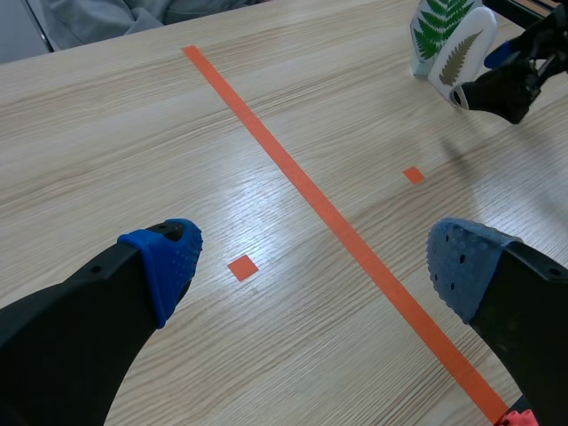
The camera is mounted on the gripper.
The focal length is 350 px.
[INFO] estimated depth of point (169, 110) (meters): 0.403
[INFO] point (172, 253) observed depth (meters): 0.100
[INFO] range to point (74, 155) (meters): 0.358
